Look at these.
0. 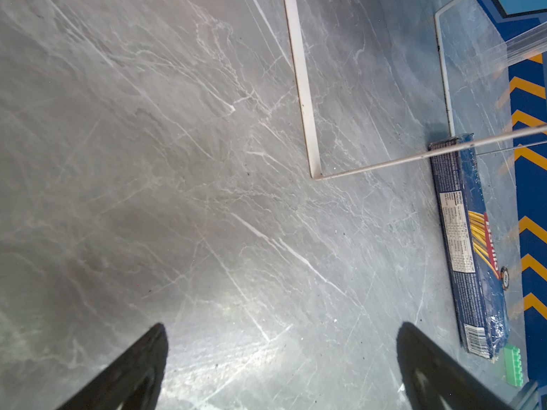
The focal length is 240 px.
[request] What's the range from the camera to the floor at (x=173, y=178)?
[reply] 5.6 inches
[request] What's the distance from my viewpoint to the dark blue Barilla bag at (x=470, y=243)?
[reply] 11.3 inches
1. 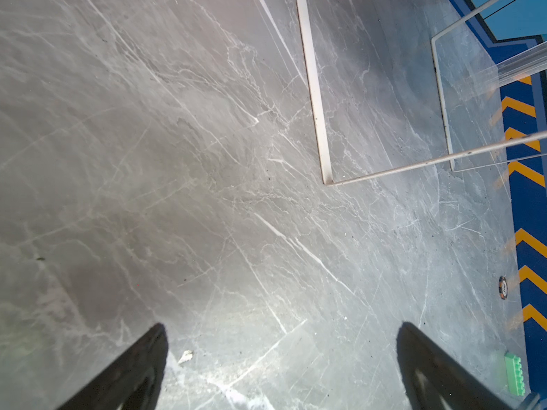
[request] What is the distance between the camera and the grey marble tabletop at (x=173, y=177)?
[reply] 5.8 inches
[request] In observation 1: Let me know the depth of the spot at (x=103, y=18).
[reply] 5.4 inches
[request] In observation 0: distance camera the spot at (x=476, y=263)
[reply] 11.3 inches
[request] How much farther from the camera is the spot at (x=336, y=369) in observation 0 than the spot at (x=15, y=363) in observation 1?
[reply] 3.6 inches
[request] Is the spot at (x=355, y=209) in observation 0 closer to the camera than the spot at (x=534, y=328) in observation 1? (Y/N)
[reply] Y
